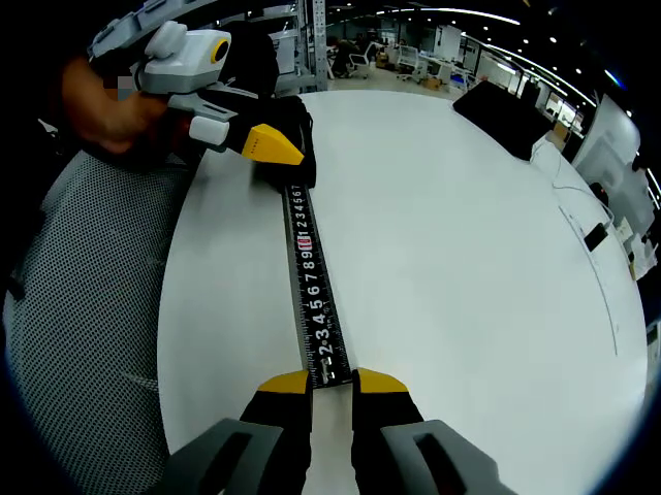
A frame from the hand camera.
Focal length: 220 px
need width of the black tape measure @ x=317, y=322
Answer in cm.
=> ~2.4 cm
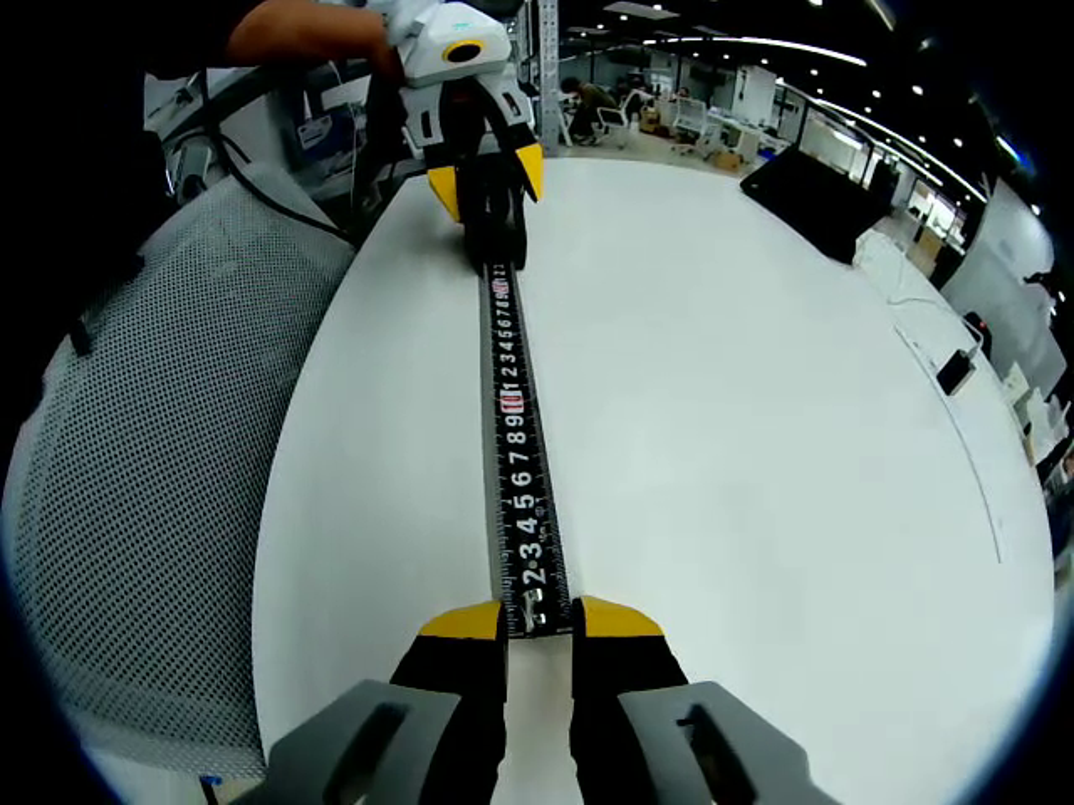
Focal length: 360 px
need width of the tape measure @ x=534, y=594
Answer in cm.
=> ~2.3 cm
